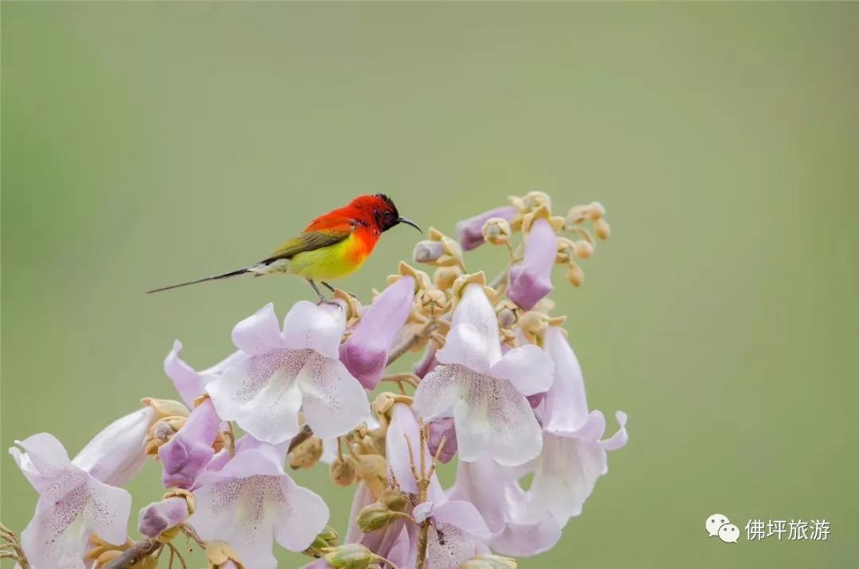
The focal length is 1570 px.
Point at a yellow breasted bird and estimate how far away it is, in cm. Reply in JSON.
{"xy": [326, 245], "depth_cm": 79.1}
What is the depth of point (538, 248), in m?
0.763
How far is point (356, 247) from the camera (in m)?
0.794
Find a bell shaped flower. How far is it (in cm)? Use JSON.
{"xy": [569, 440], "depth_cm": 75.8}
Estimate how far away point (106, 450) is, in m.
0.730
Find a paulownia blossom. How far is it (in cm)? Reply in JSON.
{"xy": [485, 386], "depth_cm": 72.2}
